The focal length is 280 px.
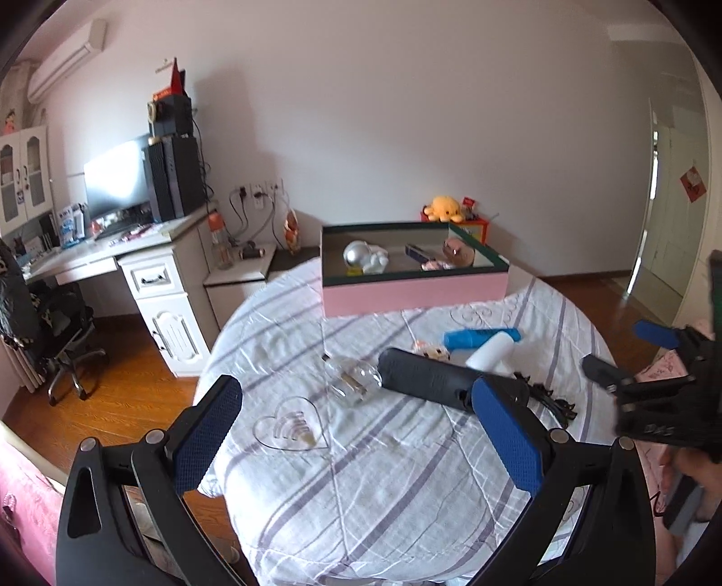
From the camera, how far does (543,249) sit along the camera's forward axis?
169.4 cm

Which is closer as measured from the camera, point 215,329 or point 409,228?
point 409,228

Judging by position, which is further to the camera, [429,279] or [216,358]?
[429,279]

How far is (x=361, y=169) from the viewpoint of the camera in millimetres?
1326

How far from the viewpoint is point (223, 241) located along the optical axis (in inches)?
45.25

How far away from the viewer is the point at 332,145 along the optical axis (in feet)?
4.096

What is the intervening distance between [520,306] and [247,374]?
0.392 m

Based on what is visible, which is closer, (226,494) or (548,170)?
(226,494)

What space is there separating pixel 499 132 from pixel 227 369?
5.733 feet

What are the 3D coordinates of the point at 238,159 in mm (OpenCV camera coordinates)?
(-598, -702, 1211)

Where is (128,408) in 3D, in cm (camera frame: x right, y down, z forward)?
(-113.0, 56.1, 95.9)

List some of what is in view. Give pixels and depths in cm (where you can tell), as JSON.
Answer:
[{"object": "round table", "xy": [406, 487], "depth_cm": 17.3}, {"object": "clear glass bottle", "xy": [352, 383]}, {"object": "pink box", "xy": [413, 289], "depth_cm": 37.2}, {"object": "doorway", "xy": [668, 212]}, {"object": "clear heart-shaped dish", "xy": [291, 428]}, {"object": "white desk", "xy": [149, 266], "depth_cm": 86.9}]

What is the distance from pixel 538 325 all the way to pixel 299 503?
365 mm

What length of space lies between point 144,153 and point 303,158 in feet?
2.595

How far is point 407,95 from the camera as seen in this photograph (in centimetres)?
114.5

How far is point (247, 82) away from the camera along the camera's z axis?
1009 mm

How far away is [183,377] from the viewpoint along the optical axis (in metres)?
1.175

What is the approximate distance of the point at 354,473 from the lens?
0.614 feet
